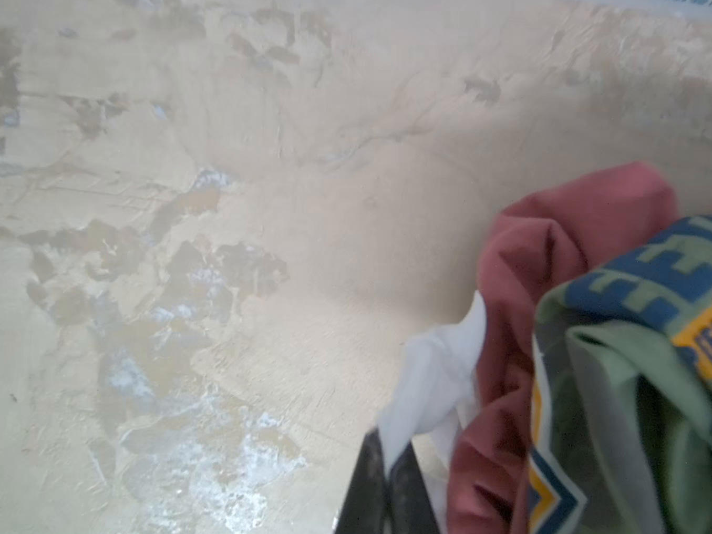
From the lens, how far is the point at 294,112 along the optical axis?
0.666ft

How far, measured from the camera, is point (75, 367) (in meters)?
0.187

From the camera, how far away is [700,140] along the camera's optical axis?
0.197 metres

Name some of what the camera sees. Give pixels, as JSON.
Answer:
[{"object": "red-pink garment", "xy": [568, 226]}, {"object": "white cloth", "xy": [435, 386]}]

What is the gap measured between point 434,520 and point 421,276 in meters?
0.131

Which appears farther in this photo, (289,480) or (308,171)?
(308,171)

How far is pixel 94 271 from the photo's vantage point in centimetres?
19.3

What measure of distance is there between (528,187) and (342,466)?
171 mm

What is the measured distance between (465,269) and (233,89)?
162mm

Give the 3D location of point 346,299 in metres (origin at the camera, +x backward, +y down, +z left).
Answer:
(-0.189, 0.016, 0.004)

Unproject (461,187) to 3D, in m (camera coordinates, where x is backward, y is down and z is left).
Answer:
(-0.195, -0.042, -0.060)

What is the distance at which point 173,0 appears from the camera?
21.3cm

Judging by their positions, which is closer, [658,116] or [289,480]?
[289,480]

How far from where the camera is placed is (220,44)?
0.209m

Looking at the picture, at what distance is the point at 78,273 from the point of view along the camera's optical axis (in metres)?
0.193

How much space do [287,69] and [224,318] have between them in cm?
13.6

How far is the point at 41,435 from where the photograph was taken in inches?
7.23
